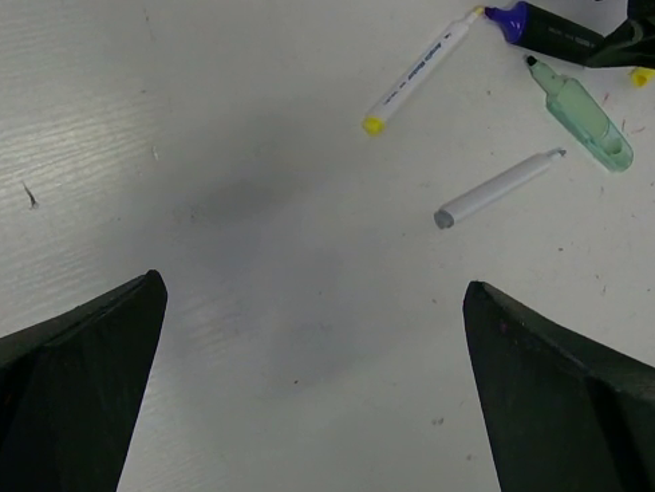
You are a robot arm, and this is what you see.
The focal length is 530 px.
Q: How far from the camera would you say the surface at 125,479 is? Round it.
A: About 29 centimeters.
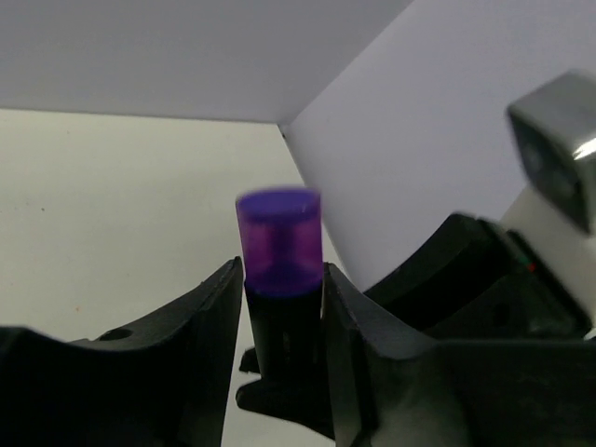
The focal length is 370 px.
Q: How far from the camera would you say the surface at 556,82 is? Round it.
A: About 12 centimeters.
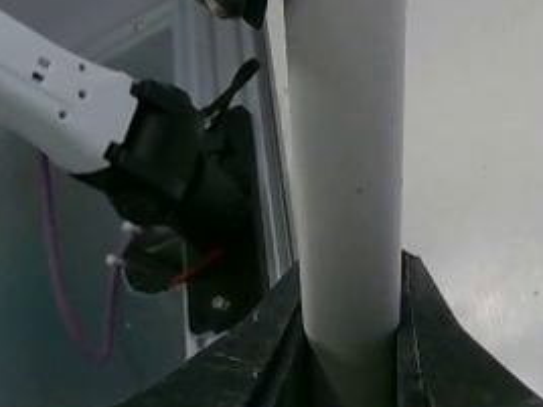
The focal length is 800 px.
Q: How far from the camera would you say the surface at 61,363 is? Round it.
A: About 70 centimeters.
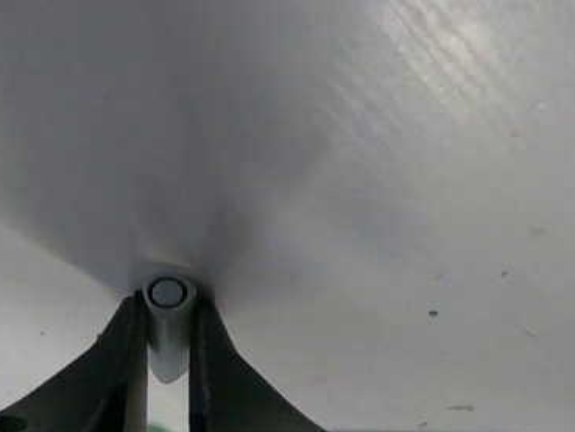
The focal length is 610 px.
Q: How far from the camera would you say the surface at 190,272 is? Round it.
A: About 14 centimeters.
